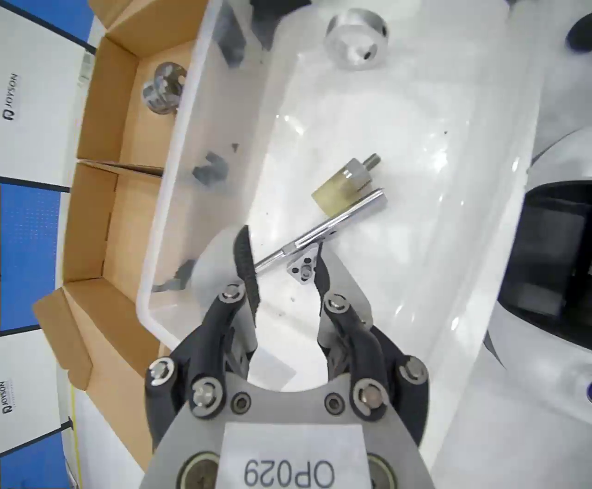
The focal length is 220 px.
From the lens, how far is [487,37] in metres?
0.15

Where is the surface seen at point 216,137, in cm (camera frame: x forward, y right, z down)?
(19.1, -6.2, -9.7)

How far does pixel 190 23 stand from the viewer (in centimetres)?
27.4

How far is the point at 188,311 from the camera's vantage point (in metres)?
0.20

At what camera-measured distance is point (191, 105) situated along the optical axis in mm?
165

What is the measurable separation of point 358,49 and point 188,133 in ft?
0.52

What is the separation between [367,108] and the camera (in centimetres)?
18.9

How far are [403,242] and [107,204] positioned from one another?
0.48m

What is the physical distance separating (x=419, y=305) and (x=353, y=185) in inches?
4.24

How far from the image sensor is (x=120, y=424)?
370mm

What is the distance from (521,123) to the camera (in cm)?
13.9

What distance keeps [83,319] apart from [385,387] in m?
0.46

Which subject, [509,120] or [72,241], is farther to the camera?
[72,241]

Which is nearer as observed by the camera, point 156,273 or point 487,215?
point 487,215

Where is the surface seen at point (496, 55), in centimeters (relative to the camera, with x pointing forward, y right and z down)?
(14.4, 15.6, -14.4)

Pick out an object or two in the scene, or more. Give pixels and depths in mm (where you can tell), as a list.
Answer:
- clear tray (176,153)
- yellowish plug (342,185): 177 mm
- rod (333,226): 192 mm
- small flat plate (303,271): 200 mm

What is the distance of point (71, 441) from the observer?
96.06 inches
